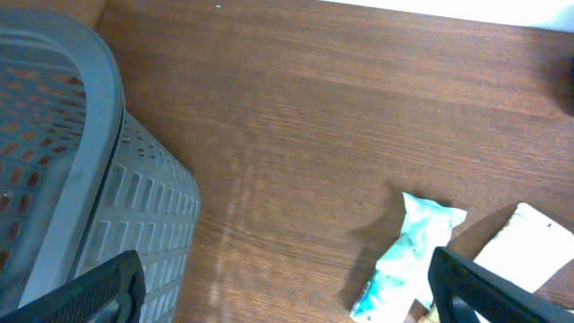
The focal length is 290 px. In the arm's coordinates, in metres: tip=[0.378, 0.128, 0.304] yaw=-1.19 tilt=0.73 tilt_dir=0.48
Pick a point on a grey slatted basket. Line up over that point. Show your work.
Grey slatted basket: pixel (100, 192)
Where the gripper would land: (306, 249)
Error right in the image ~ -0.103 m
Error up in the image ~ 0.031 m
Image right, in the arm's axes = (cos(yaw), sin(yaw)) = (cos(-1.19), sin(-1.19)) = (0.372, -0.928)
Image up, in the arm's axes = (-sin(yaw), cos(yaw)) = (0.928, 0.372)
Move = error right * image right + error up * image up = -0.103 * (0.372, -0.928) + 0.031 * (0.928, 0.372) = (-0.010, 0.107) m
Target = tip + move = (0.378, 0.128) + (-0.010, 0.107) = (0.368, 0.235) m
Length of the move = sqrt((-0.010)**2 + 0.107**2) = 0.107 m
Lined up to begin with (within 0.02 m)? 0.107 >= 0.02, so no
